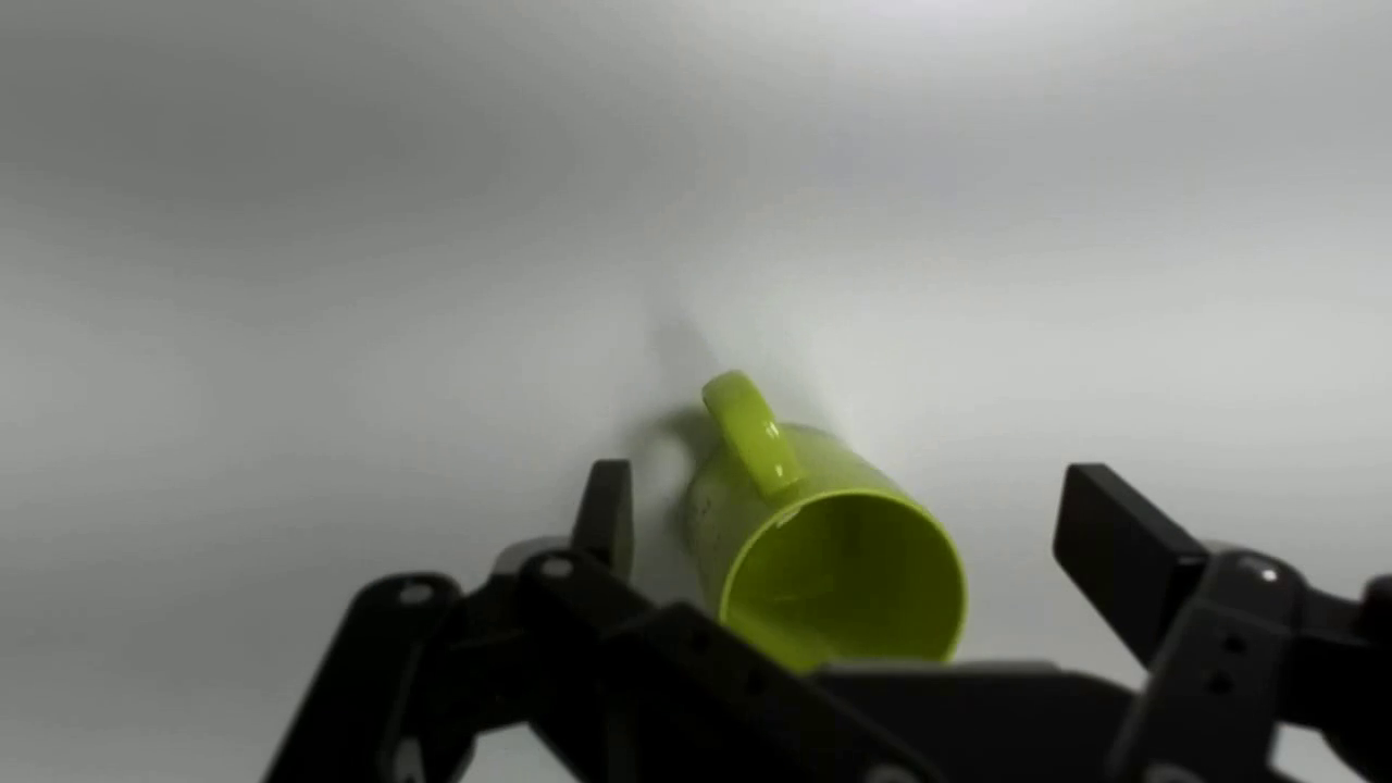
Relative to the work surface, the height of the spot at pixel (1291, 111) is 0 cm.
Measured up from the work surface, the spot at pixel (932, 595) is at 8 cm.
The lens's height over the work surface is 33 cm.
